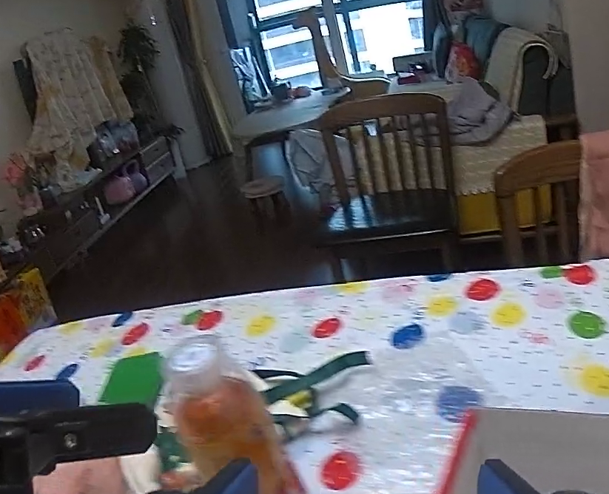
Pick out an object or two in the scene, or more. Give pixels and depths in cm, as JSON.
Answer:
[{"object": "white cap", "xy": [193, 359], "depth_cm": 32.6}]

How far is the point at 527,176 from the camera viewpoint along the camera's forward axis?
0.984m

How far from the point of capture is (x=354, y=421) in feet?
1.569

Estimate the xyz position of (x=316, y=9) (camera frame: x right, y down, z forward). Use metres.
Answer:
(0.053, -2.137, 4.617)

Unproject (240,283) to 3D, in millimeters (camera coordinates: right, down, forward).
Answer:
(-297, 166, 2562)

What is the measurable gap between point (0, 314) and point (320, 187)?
5.579 feet

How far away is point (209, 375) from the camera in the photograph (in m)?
0.321

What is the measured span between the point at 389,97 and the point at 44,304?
6.719ft

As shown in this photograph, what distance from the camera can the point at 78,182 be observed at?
356.8 cm

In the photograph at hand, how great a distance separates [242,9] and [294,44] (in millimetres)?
591

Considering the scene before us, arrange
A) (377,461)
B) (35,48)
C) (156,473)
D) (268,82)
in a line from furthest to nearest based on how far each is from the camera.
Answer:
(268,82)
(35,48)
(156,473)
(377,461)

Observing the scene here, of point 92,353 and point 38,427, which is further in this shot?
point 92,353

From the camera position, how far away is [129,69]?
173.51 inches

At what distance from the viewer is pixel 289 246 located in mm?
2796

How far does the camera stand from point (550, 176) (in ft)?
3.249

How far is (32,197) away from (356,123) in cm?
234.7

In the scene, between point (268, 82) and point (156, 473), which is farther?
point (268, 82)

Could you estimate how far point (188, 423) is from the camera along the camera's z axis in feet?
1.078
